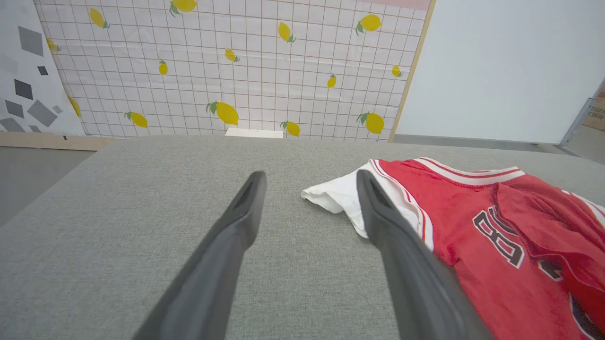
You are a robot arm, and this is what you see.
The segment joining the point at (451, 71) and the garment at (496, 226) has a length of 40 inches.
Looking through the camera, the point at (100, 311) is about 6 inches away.
Of the two, the point at (100, 302) and the garment at (496, 226), the farther is the garment at (496, 226).
